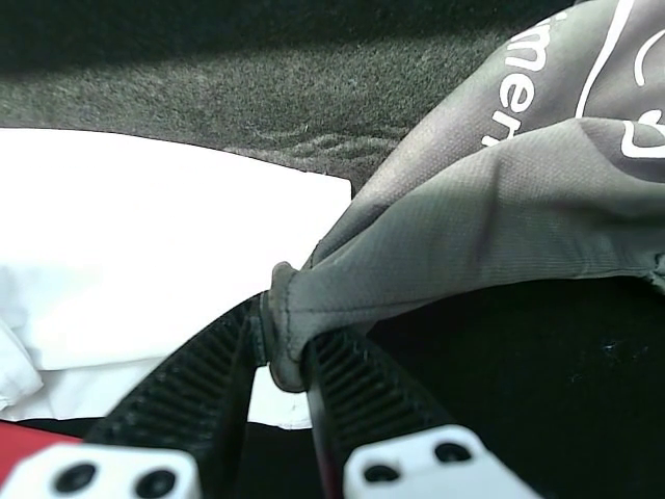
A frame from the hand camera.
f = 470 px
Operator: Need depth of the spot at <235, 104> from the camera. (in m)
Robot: approx. 0.191 meters
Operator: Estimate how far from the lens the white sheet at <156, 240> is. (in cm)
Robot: approx. 20.8 centimeters
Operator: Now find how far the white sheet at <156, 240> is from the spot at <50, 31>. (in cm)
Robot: approx. 8.9 centimeters
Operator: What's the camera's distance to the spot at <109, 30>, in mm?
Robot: approx. 180 millimeters
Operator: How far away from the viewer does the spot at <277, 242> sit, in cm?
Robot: approx. 21.2 centimeters
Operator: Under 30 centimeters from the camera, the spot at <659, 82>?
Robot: yes
